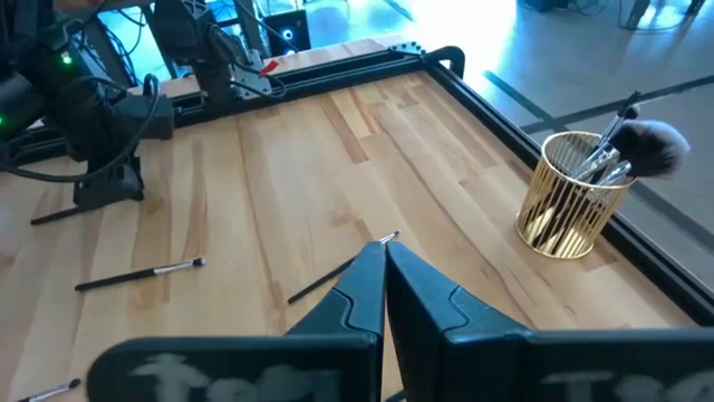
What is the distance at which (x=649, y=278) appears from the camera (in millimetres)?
346

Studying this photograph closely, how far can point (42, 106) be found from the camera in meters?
0.328

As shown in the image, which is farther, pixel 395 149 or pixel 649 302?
pixel 395 149

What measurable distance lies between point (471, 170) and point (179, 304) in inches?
14.67

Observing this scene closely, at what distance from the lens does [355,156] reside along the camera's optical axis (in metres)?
0.505

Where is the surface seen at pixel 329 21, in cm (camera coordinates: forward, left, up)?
(309.8, 21.9, 150.3)

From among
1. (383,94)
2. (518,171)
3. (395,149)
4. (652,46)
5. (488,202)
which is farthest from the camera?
(652,46)

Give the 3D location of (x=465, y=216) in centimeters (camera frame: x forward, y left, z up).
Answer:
(41.7, -12.7, -2.1)

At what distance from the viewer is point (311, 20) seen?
3.151 meters

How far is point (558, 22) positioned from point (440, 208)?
10.185ft

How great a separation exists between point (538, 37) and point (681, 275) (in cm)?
281.4

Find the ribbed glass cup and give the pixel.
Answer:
(575, 192)

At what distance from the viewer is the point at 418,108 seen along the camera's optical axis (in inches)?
22.73

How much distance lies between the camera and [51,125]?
0.353 m

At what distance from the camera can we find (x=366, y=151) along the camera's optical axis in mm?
511

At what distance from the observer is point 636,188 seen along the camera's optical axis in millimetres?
1567

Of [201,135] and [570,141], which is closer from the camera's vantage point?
[570,141]

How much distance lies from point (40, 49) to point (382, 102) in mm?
427
